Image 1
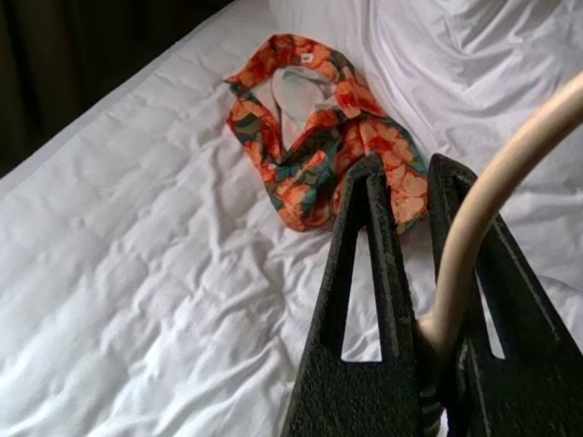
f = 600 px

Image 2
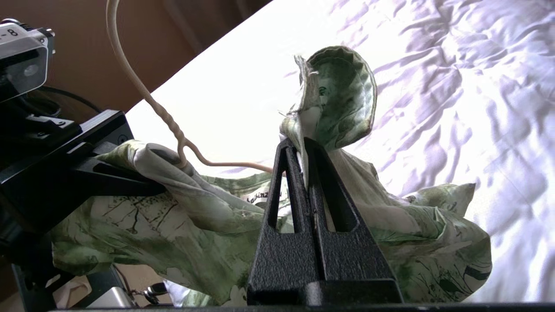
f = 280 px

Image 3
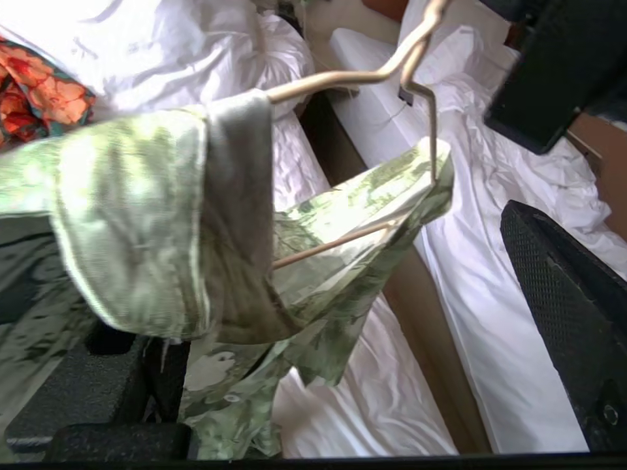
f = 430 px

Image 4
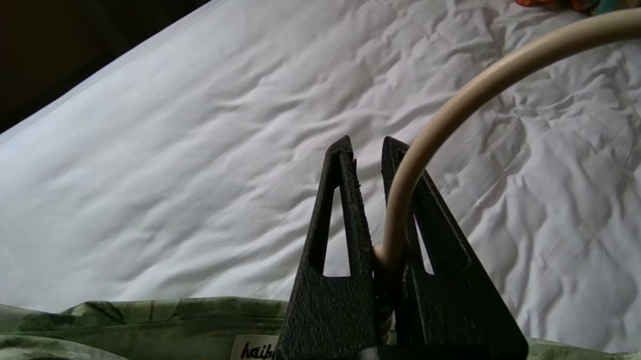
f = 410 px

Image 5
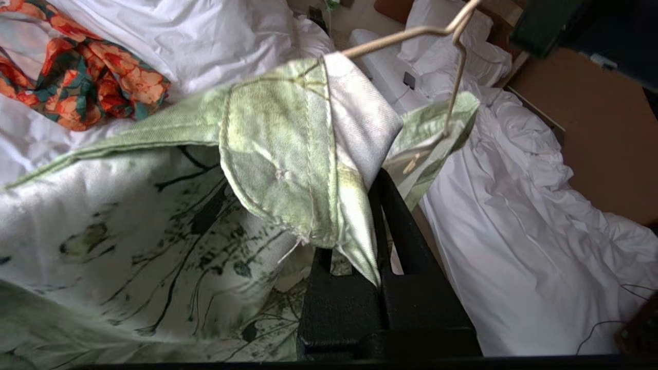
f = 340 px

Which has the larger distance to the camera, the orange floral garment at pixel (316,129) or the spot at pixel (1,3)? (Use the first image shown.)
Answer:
spot at pixel (1,3)
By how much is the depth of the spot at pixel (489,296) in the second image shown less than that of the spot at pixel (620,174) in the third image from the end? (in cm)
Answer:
174
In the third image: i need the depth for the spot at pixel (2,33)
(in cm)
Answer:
76
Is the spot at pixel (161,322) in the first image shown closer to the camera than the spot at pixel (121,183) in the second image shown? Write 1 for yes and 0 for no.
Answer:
0
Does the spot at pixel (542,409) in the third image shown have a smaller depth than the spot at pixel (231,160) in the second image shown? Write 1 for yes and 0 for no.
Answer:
0
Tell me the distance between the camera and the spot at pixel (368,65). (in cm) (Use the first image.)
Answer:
100
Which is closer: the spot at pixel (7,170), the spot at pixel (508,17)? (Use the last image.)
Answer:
spot at pixel (7,170)
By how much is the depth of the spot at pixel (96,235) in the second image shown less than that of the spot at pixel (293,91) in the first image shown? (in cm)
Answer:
78
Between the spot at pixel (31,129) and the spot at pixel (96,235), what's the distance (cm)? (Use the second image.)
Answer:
10
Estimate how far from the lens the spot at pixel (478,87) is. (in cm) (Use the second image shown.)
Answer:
52
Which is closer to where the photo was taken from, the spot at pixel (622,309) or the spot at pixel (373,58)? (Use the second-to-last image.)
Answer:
spot at pixel (622,309)
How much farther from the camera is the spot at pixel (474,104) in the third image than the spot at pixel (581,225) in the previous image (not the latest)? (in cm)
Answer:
118
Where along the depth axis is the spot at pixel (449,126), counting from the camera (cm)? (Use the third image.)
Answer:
158
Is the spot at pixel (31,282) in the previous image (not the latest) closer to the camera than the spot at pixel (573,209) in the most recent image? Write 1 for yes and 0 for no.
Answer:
1
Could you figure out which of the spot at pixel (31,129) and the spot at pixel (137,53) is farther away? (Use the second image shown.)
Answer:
spot at pixel (137,53)
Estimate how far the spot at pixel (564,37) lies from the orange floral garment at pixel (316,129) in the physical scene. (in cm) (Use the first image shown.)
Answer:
38
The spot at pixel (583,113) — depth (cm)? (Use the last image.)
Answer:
209
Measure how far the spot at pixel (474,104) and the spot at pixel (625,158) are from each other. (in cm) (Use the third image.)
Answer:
104
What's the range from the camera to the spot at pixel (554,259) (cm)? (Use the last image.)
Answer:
121
